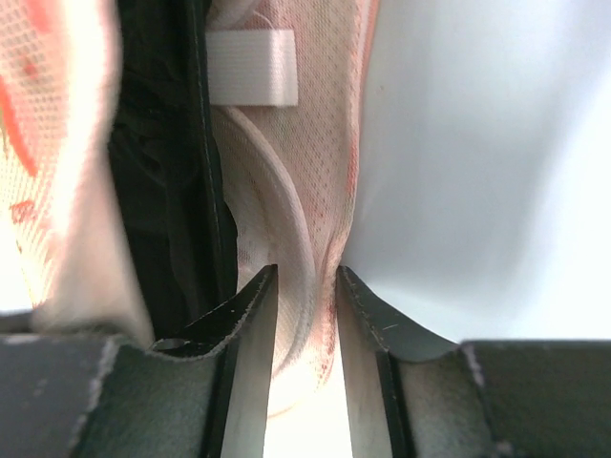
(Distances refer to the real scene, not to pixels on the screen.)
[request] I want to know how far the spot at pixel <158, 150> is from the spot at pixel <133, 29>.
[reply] roughly 3.3 cm
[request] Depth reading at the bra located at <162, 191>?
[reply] Depth: 11.6 cm.
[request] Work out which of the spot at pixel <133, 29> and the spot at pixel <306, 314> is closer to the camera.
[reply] Looks like the spot at pixel <133, 29>.
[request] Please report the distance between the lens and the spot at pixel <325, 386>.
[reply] Looks like 16.6 cm.
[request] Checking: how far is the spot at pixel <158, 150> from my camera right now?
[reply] Around 11.4 cm.
